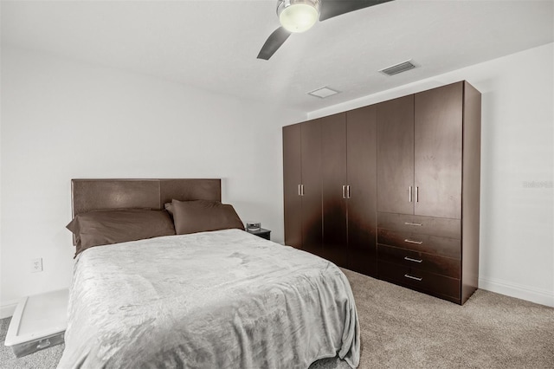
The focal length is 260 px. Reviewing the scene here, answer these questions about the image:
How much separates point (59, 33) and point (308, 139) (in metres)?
2.92

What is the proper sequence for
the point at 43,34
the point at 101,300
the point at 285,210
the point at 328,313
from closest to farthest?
the point at 101,300 < the point at 328,313 < the point at 43,34 < the point at 285,210

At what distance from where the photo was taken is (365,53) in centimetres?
247

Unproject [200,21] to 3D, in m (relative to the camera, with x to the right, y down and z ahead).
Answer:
(-0.59, -1.25, 1.97)

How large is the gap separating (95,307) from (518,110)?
146 inches

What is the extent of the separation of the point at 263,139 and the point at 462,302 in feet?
10.3

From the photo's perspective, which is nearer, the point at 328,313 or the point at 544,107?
the point at 328,313

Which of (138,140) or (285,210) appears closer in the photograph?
(138,140)

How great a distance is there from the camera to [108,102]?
109 inches

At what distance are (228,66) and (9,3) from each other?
1638 mm

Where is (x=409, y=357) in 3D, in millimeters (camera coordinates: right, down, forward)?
(877, 1140, 1698)

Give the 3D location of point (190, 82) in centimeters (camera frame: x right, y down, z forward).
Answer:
(-109, -127, 321)

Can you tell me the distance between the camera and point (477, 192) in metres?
2.70

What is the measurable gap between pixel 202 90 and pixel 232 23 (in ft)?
5.15

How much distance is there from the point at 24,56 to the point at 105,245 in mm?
1902

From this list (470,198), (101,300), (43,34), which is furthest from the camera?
(470,198)

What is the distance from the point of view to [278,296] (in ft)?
4.61

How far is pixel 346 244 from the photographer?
3.37 m

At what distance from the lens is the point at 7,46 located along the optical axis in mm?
2305

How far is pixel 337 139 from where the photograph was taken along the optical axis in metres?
3.48

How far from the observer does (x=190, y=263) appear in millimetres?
1756

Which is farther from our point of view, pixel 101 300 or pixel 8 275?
pixel 8 275

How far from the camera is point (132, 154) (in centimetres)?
292
